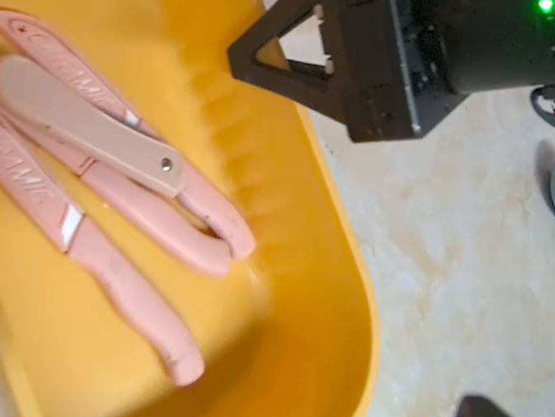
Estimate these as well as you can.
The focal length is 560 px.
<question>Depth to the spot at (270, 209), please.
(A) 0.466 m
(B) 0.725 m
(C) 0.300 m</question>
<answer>C</answer>
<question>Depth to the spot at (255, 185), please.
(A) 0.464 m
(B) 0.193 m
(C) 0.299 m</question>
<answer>C</answer>
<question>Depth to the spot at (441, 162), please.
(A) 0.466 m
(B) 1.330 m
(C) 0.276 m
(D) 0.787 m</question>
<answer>A</answer>
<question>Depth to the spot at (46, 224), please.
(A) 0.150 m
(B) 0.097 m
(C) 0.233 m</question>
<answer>C</answer>
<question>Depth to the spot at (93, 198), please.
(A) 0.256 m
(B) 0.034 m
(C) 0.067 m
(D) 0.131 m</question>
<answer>A</answer>
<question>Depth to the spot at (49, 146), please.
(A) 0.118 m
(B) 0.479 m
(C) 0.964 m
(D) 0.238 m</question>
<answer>D</answer>
